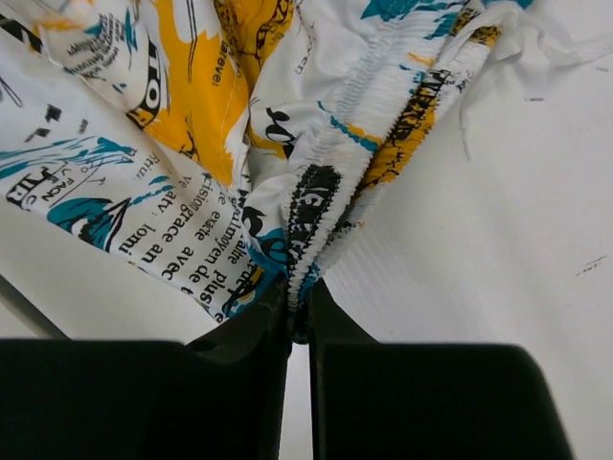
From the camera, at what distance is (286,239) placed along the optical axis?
0.136 metres

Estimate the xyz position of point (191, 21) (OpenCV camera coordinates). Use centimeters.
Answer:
(-6.2, -10.3, 19.0)

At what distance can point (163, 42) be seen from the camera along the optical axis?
0.648 feet

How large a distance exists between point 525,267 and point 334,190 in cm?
18.6

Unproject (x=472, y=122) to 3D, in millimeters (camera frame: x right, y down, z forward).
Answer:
(93, -60, 219)

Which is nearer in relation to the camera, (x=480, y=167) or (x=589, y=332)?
(x=480, y=167)

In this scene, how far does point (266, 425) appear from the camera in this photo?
0.207 feet

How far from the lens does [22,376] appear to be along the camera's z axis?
3.2cm

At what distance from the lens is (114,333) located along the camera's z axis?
0.277 meters

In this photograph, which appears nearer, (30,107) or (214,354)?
(214,354)

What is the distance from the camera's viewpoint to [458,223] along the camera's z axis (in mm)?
242

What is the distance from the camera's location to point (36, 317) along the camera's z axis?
27.0 cm

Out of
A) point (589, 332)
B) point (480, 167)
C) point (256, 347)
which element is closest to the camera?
point (256, 347)

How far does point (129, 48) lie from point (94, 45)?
18mm

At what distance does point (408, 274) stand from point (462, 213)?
5.4 centimetres

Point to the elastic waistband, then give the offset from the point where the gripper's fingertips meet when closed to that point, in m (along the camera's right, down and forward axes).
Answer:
[311,216], offset (0.005, -0.022, -0.018)

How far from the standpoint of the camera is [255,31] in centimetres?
19.3

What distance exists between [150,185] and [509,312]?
0.248 m
